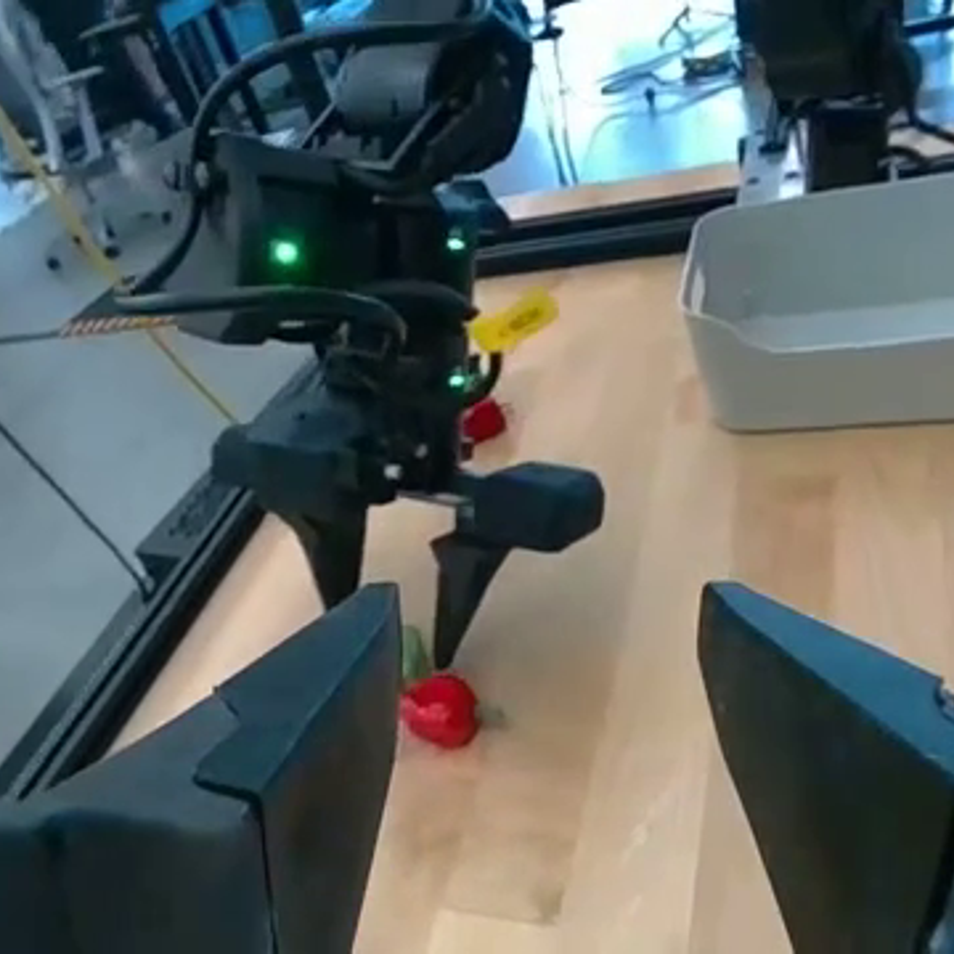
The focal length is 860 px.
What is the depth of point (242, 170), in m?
0.30
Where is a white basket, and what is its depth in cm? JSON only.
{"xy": [883, 300], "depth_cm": 53.9}
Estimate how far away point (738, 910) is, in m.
0.29
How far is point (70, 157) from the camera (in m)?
4.38
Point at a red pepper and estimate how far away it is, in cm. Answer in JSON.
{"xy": [435, 706], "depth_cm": 37.4}
